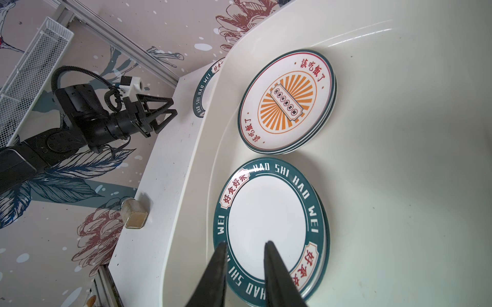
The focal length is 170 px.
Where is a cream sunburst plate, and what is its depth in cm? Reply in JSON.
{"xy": [287, 102], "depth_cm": 29.8}
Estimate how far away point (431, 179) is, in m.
0.17
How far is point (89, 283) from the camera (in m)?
0.61
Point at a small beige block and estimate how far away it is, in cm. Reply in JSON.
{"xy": [134, 217], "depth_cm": 49.6}
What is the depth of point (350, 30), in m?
0.26
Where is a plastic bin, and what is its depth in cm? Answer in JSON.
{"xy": [399, 159], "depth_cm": 19.1}
